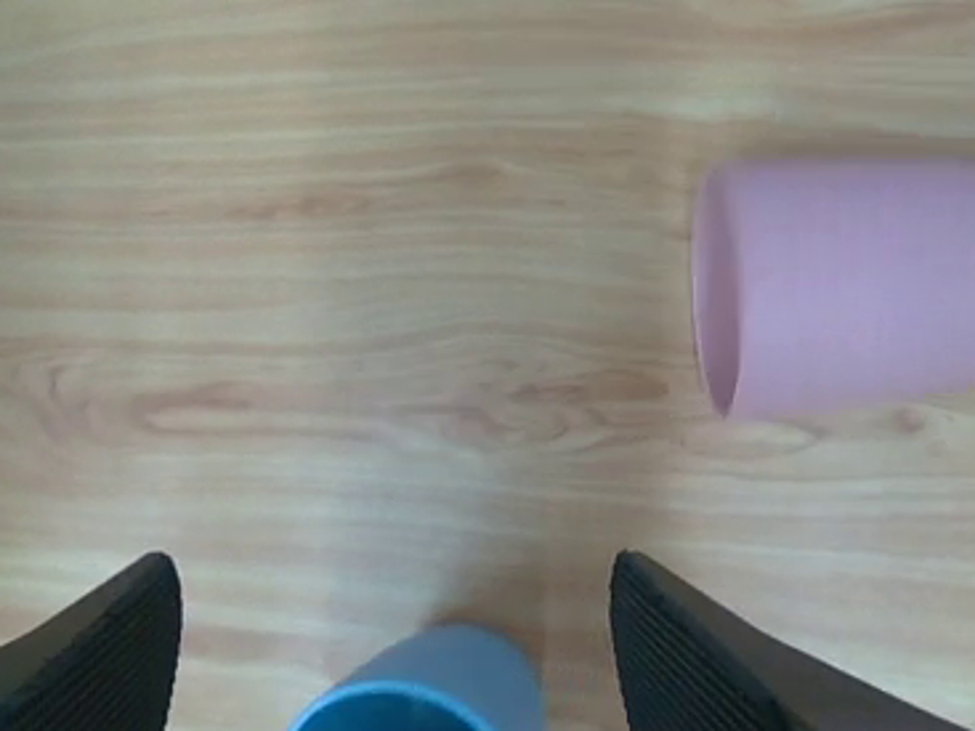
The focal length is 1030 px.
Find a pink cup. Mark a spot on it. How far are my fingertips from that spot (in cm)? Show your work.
Where the fingertips would meet: at (395, 572), depth: about 14.9 cm
Pink cup: at (854, 283), depth: about 27.2 cm
Forward = object depth - fingertip depth = 27.2 - 14.9 = 12.3 cm
Right of the fingertips: about 12.1 cm
Down from the fingertips: about -6.0 cm
Straight-line distance = sqrt(forward^2 + right^2 + down^2) = sqrt(12.3^2 + 12.1^2 + (-6.0)^2) = 18.3 cm
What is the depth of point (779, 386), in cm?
28.9
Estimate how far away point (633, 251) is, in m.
0.362
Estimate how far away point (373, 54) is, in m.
0.380
